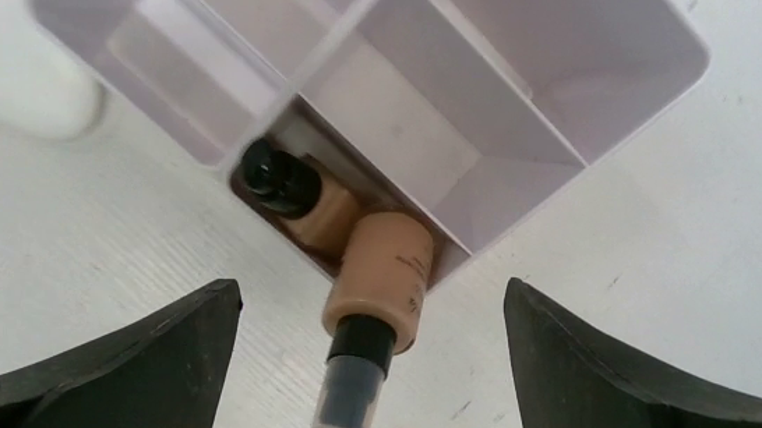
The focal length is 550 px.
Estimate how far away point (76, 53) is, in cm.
20.5
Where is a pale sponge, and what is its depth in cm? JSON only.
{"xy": [7, 66], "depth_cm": 24.6}
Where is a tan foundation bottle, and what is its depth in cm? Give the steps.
Pixel: (376, 299)
Endpoints: (322, 320), (412, 342)
Apparent size = √((412 - 322)² + (342 - 320)²) = 93 px
Actual size ≈ 3.4 cm
Depth = focal length · actual size / apparent size = 550 · 3.4 / 93 = 20.1 cm
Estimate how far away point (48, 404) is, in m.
0.068
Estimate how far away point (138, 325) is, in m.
0.107
